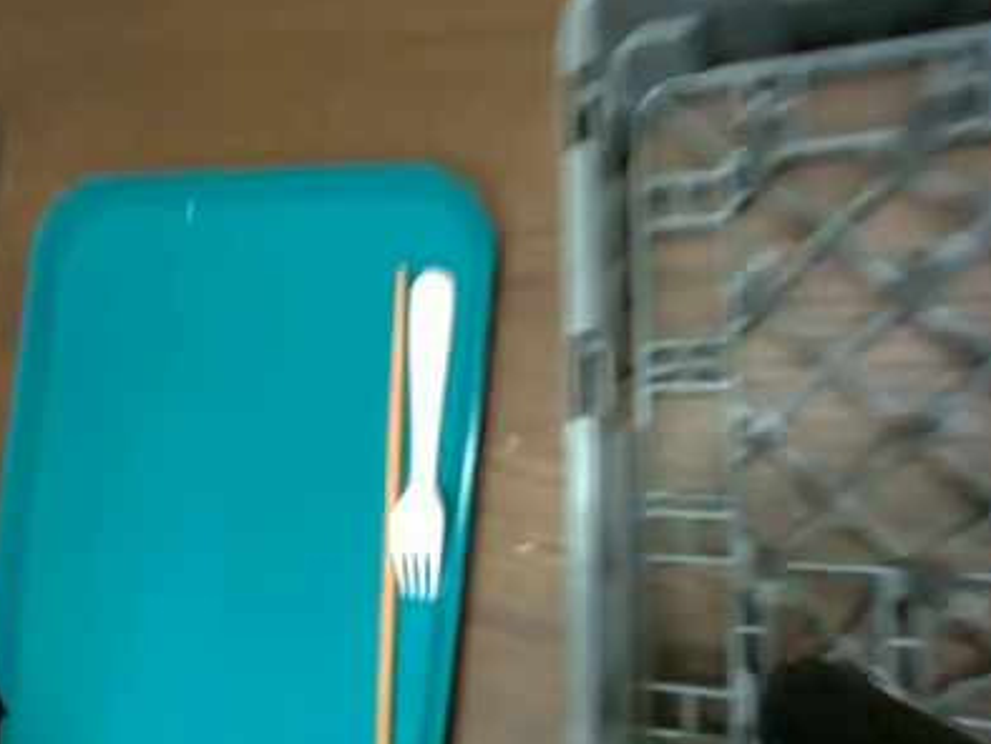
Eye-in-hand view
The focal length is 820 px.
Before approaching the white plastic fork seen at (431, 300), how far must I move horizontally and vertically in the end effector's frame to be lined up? It's 0.9 inches to the right and 2.0 inches down in the gripper's frame.
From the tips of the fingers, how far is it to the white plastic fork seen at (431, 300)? My estimate: 12.4 inches.
